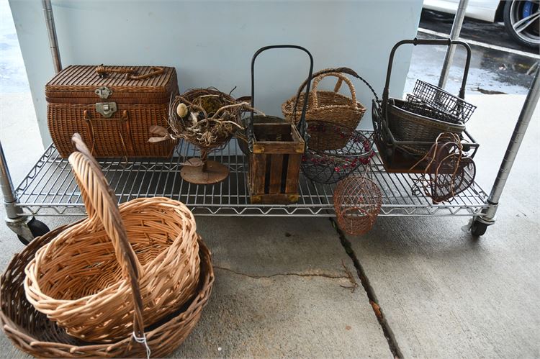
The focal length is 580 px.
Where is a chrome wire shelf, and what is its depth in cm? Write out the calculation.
Position in the image: (225, 193)
Edge pixels: (23, 179), (484, 201)
Span in pixels = √((484 − 23)² + (201 − 179)²) = 462 px
Physical span ≈ 128.2 cm
Distance from the camera = focal length × physical span / span in pixels = 580 × 128.2 / 462 = 160.9 cm
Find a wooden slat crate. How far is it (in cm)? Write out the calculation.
Position in the image: (275, 163)
Edge pixels: (271, 203), (279, 123)
Span in pixels = √((279 − 271)² + (203 − 123)²) = 80 px
Physical span ≈ 19.1 cm
Distance from the camera = focal length × physical span / span in pixels = 580 × 19.1 / 80 = 138.5 cm
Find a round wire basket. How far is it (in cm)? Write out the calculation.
Position in the image: (331, 157)
Edge pixels: (302, 159), (372, 144)
Span in pixels = √((372 − 302)² + (159 − 144)²) = 72 px
Physical span ≈ 18.3 cm
Distance from the camera = focal length × physical span / span in pixels = 580 × 18.3 / 72 = 147.4 cm
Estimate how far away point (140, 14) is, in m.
1.56
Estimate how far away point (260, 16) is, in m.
1.59
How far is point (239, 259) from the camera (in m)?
1.41
